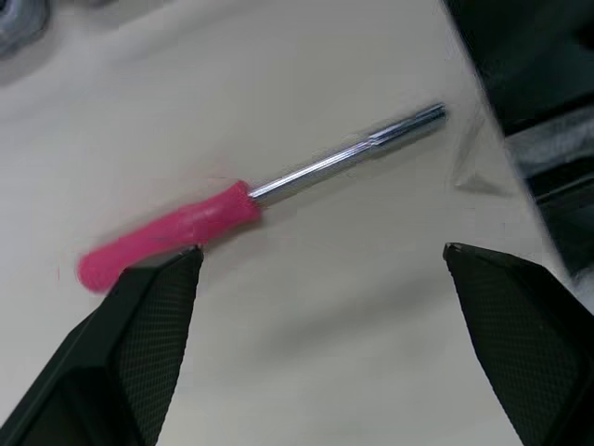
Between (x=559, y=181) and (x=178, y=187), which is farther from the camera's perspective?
(x=178, y=187)

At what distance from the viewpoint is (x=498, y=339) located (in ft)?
0.255

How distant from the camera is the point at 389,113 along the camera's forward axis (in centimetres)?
15.6

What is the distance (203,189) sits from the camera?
0.170 meters

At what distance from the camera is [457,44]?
0.152 metres

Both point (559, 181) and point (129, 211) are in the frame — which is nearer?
point (559, 181)

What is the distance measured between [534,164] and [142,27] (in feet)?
0.587

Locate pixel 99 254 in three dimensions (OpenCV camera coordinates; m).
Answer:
(-0.090, 0.015, 0.164)

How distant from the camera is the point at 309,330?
0.153 metres

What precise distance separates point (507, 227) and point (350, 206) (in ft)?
0.217

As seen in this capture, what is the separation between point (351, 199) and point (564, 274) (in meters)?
0.093

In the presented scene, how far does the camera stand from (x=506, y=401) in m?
0.076

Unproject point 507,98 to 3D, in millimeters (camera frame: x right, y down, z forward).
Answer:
(85, -49, 148)

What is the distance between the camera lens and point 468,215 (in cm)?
15.4

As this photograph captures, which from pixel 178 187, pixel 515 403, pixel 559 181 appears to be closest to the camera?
pixel 515 403

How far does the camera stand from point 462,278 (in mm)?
94

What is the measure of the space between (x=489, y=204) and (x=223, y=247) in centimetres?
11.7

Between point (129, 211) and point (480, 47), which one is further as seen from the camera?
point (129, 211)

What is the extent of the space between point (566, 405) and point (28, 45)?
8.94 inches

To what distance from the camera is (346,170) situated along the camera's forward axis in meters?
0.160

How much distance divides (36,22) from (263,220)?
13.2 centimetres

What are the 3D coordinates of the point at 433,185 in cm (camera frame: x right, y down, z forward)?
(5.7, -1.5, 15.5)

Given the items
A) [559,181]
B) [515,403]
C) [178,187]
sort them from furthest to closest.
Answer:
1. [178,187]
2. [559,181]
3. [515,403]
